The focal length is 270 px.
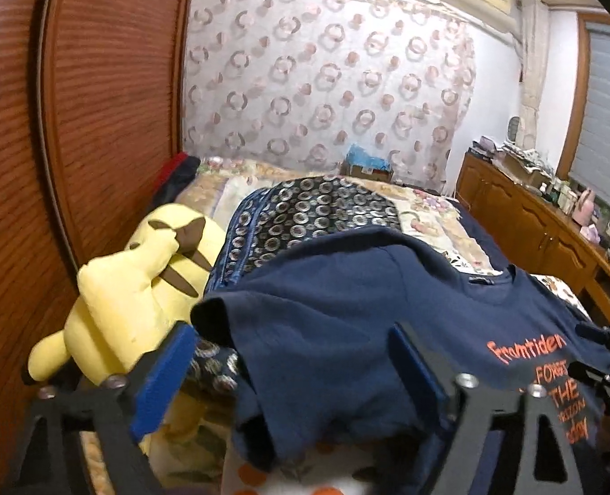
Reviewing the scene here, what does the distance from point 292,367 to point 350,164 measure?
6.298ft

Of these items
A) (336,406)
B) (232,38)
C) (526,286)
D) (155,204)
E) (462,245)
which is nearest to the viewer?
(336,406)

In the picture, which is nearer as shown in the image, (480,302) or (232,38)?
(480,302)

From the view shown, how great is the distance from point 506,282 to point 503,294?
0.132ft

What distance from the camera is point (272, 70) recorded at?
1.608 meters

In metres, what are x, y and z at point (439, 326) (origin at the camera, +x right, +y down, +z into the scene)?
(0.111, 0.064, 0.199)

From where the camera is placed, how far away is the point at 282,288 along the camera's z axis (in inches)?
6.83

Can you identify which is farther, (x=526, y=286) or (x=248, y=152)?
(x=248, y=152)

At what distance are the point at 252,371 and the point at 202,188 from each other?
97.2 cm

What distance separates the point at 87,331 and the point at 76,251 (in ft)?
1.072

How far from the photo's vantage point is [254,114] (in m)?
1.783

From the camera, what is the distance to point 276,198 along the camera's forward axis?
0.304 m

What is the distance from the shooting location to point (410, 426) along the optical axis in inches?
4.86

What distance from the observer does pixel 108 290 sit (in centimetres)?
28.1

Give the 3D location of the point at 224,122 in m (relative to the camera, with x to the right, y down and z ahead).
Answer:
(-0.581, -0.917, 1.801)

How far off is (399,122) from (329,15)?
0.952 metres

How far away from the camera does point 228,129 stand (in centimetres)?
183.7

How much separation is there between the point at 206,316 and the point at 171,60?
3.499ft

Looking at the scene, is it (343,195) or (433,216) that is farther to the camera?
(433,216)

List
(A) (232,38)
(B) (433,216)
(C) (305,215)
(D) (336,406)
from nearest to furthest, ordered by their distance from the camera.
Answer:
1. (D) (336,406)
2. (C) (305,215)
3. (B) (433,216)
4. (A) (232,38)

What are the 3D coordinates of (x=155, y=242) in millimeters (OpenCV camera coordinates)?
(-228, -8, 375)

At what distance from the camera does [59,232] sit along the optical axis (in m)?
0.420

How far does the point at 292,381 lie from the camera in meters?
0.125
